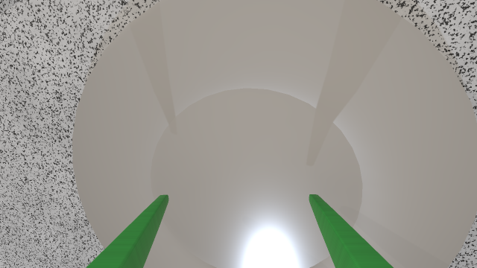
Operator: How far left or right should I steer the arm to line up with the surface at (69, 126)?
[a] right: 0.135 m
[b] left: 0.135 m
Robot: b
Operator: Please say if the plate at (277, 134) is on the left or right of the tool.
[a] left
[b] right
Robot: b
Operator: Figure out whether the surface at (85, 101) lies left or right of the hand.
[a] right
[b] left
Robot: b
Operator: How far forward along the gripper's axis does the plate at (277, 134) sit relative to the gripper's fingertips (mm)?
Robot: 21 mm.
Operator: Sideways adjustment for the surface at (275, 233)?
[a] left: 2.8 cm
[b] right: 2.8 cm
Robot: b
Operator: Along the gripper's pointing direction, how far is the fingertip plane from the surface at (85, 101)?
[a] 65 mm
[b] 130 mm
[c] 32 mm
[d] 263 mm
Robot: c
